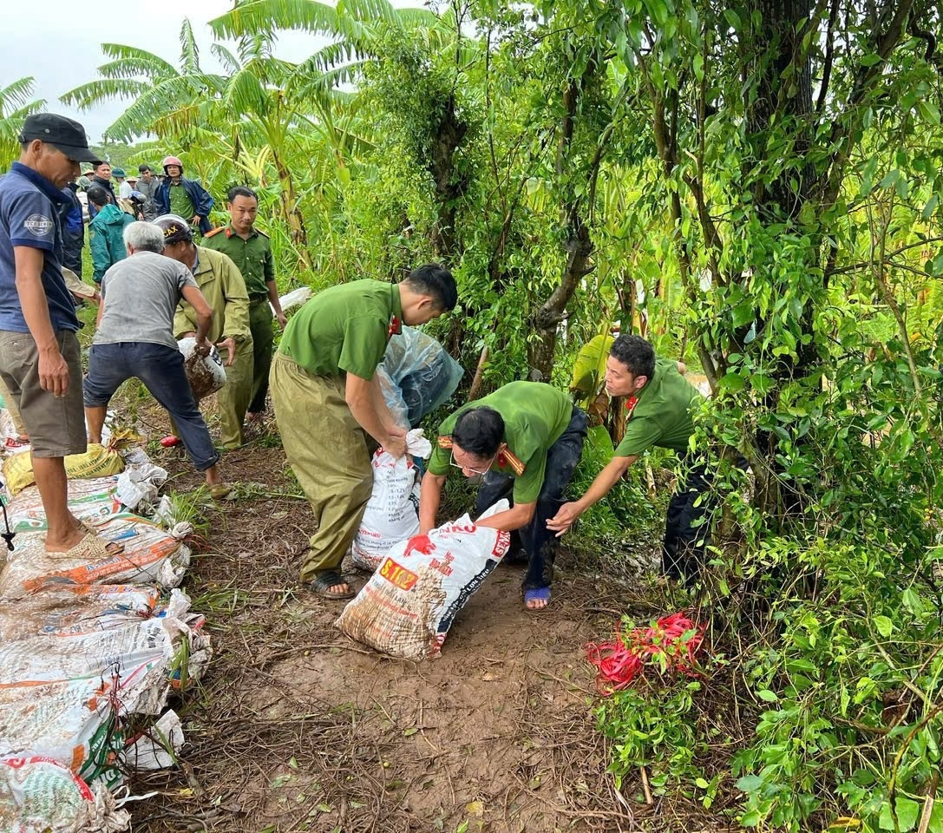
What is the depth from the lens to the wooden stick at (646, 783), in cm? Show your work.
Edge pixels: (641, 766), (650, 805)
Physical size parallel to the image plane: about 12.7 cm
Size in pixels = sqrt((650 - 641)^2 + (805 - 766)^2) = 40 px
Focal length: about 690 px
Depth = focal length * physical size / size in pixels = 690 * 12.7 / 40 = 219.1 cm
